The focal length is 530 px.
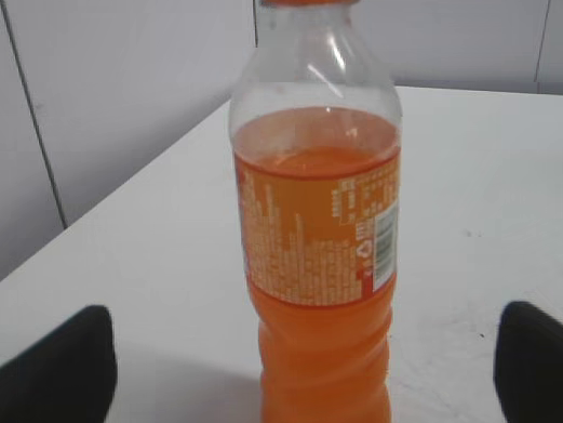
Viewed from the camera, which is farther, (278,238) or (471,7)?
(471,7)

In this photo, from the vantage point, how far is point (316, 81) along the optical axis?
16.5 cm

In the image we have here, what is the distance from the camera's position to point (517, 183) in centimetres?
48.6

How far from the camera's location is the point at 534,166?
1.702ft

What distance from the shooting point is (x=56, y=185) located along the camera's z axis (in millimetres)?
477

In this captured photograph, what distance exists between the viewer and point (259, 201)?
0.18 metres

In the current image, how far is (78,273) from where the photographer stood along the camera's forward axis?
0.38 meters

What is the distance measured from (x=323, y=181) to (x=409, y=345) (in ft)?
0.58

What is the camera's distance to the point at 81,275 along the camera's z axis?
379 mm

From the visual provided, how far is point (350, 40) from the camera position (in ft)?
0.55

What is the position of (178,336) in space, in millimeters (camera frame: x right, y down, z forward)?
(-61, 74, 322)

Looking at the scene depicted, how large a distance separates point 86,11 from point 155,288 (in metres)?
0.28

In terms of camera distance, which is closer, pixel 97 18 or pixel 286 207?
pixel 286 207

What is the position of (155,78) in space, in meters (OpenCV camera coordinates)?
(-0.140, -0.148, 0.588)

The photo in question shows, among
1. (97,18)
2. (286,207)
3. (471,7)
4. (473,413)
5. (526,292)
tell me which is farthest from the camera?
(471,7)

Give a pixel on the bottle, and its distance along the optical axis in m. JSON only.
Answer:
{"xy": [317, 268], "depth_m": 0.181}

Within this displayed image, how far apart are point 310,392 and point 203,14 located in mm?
563

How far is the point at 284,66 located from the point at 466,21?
25.14 inches
